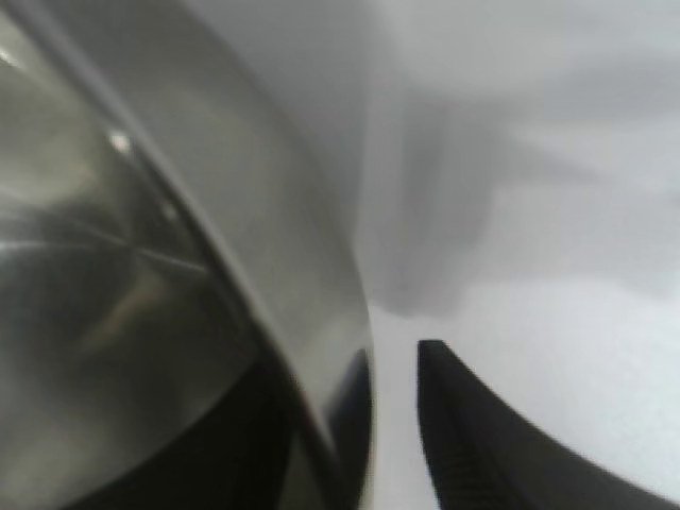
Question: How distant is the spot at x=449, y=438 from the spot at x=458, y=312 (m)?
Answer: 0.058

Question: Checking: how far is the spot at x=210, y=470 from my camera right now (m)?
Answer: 0.072

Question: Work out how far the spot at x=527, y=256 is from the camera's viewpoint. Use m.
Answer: 0.137

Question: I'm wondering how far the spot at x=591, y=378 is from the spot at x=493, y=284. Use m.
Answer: 0.036

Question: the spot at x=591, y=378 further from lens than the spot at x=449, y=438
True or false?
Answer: true

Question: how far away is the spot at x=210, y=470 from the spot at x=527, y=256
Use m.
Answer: 0.095

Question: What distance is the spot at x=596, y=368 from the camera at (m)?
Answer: 0.143

